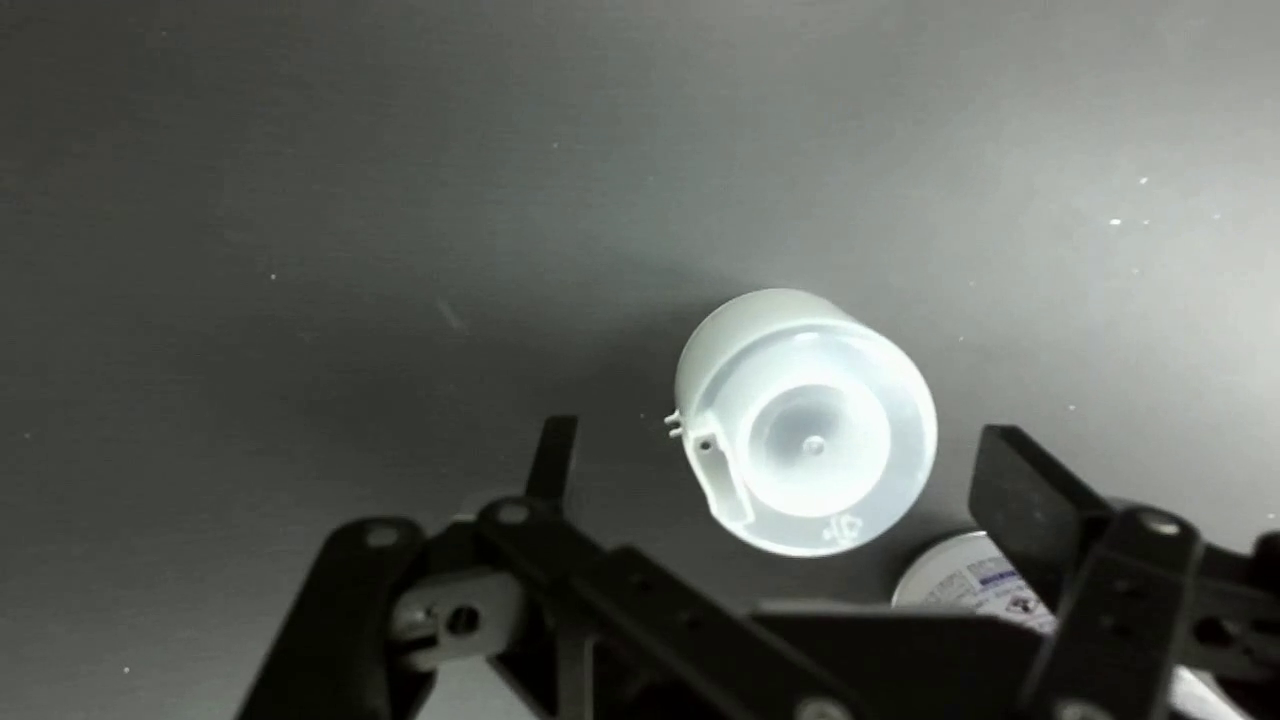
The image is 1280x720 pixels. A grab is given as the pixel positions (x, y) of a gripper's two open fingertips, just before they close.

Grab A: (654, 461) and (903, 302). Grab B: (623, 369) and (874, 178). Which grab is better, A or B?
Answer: A

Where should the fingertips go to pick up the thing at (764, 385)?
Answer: [[666, 483], [923, 329]]

